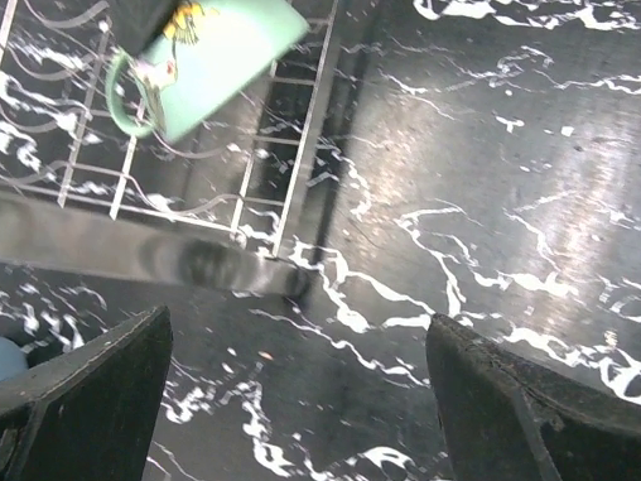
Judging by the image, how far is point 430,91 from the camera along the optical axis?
1.092 ft

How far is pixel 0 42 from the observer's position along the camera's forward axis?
400 millimetres

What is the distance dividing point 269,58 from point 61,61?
264mm

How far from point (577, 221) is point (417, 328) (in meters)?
0.12

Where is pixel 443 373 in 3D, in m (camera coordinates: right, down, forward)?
(0.032, 0.035, 0.130)

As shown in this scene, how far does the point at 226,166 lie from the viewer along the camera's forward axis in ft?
1.16

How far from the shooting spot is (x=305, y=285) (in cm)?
33.1

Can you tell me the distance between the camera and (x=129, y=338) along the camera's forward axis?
0.11 metres

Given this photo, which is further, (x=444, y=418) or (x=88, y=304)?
(x=88, y=304)

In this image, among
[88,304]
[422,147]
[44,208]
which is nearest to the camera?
[44,208]

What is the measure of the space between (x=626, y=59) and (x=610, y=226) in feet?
0.34

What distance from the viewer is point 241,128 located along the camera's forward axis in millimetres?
354

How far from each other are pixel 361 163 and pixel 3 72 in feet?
1.01

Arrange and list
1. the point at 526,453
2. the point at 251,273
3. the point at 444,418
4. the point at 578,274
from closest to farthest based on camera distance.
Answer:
the point at 526,453 < the point at 444,418 < the point at 251,273 < the point at 578,274

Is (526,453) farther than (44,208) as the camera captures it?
No

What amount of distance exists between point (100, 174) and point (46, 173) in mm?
49

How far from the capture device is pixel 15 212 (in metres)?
0.14

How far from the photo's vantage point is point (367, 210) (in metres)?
0.33

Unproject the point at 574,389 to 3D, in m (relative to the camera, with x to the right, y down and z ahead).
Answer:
(0.046, 0.027, 0.089)

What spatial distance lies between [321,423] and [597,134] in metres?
0.25

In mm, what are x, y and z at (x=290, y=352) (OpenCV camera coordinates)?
(-20, 75, 326)

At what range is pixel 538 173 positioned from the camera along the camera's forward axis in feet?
1.03

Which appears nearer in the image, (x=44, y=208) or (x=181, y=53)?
(x=44, y=208)
